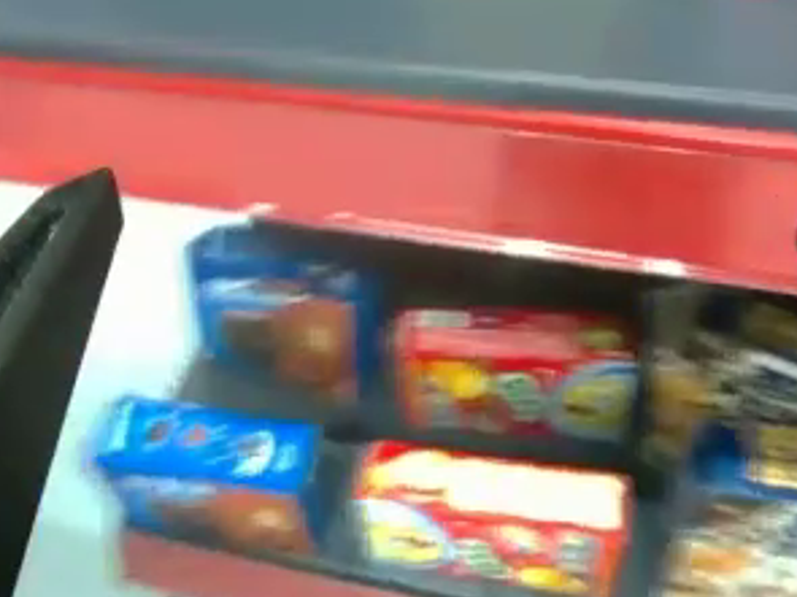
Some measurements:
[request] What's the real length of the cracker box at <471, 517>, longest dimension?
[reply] 16.3 cm.
